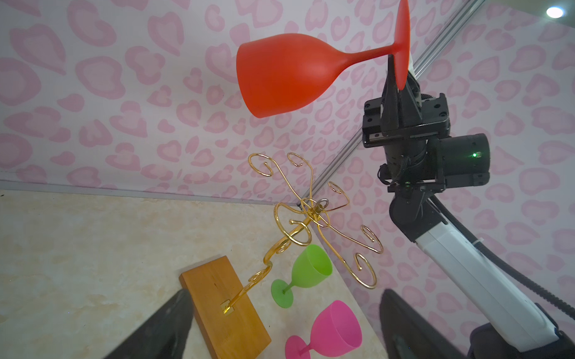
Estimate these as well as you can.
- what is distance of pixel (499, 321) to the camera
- 283 mm.
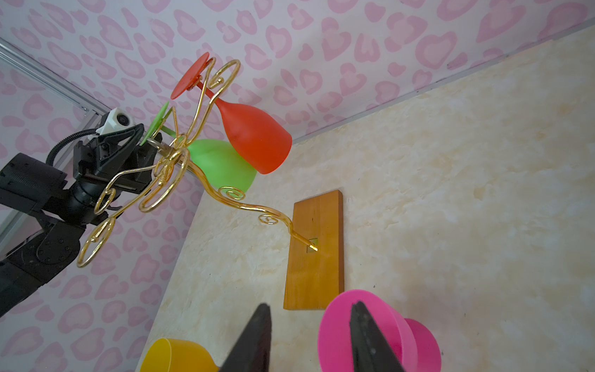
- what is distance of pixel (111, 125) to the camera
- 392 mm.
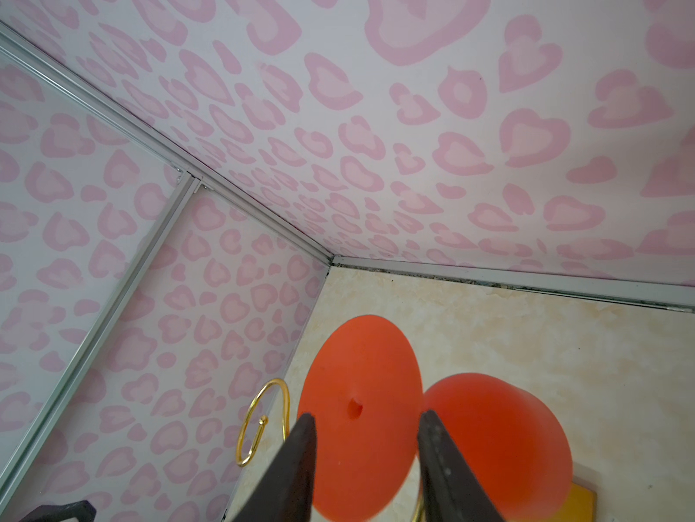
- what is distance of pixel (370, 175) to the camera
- 418 mm.
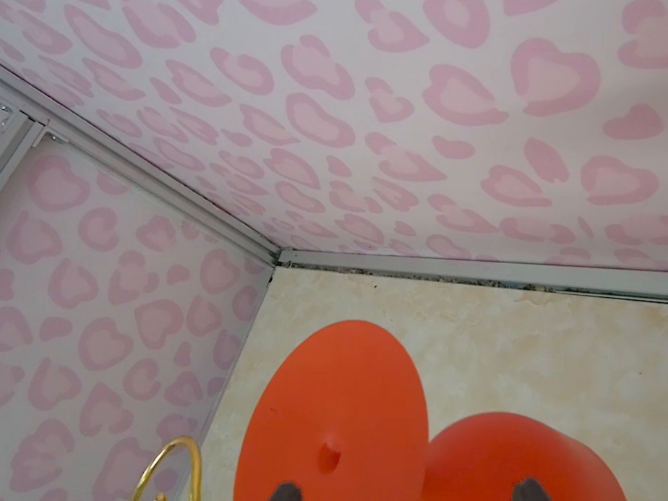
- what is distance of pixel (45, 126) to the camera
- 682 mm.
